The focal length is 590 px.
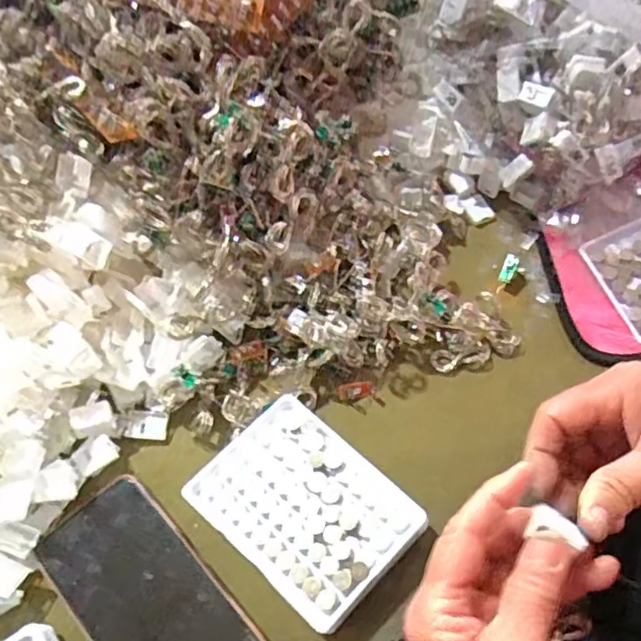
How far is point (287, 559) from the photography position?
355 mm

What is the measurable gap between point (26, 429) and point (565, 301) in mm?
382

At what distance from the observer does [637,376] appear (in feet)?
0.92

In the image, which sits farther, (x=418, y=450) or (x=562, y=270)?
(x=562, y=270)

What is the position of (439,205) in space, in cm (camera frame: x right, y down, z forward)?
(10.1, -8.9, 48.7)

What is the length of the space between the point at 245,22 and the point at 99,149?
131 millimetres

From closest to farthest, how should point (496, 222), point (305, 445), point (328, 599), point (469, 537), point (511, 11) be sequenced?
point (469, 537) < point (328, 599) < point (305, 445) < point (511, 11) < point (496, 222)

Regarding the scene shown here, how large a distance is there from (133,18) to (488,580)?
0.43m

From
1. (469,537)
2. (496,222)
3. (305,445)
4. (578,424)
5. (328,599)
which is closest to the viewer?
(469,537)

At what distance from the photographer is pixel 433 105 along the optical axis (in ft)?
1.68

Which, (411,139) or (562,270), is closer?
(562,270)

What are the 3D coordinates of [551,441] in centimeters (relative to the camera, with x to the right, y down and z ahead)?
(12.3, 6.4, 29.0)

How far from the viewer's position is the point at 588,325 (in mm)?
423

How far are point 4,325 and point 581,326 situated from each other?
39.5 cm

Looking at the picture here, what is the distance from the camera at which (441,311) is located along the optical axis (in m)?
0.42

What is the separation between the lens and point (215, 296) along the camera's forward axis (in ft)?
1.49

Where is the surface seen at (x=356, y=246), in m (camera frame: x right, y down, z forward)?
(0.033, -0.052, 0.463)

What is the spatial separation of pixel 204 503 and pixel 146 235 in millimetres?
188

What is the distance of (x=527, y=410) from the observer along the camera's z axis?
0.40 meters

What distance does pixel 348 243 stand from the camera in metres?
0.46

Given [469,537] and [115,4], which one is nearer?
[469,537]

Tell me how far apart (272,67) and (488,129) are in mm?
165

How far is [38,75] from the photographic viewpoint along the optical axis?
0.47 meters
